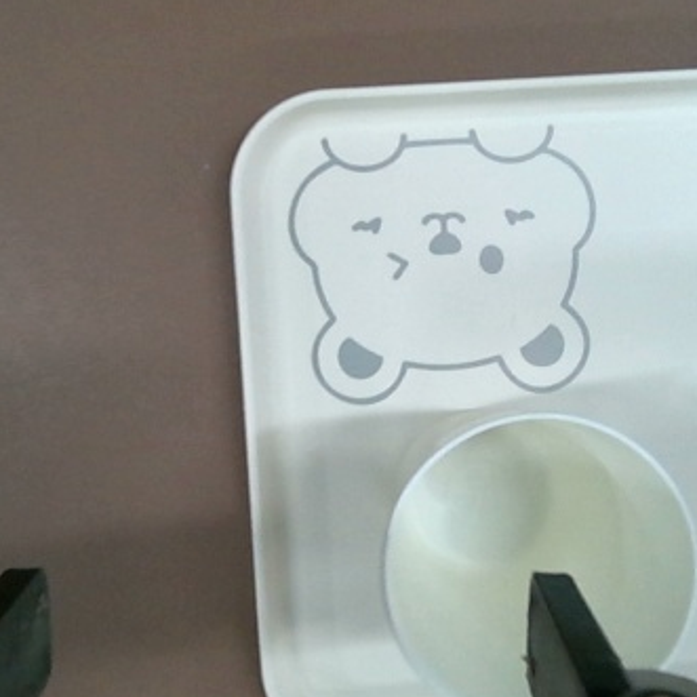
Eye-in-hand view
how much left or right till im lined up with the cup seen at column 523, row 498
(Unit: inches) Right by 2.9 in.
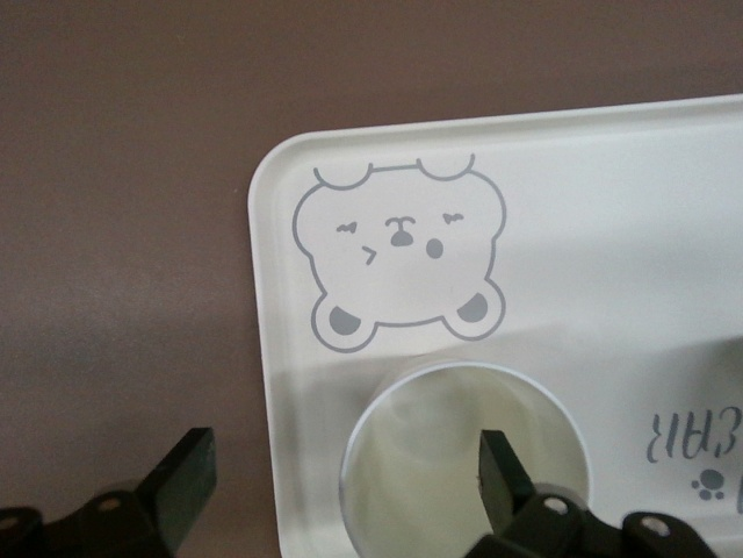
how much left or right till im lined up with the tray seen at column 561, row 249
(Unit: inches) Right by 4.0 in.
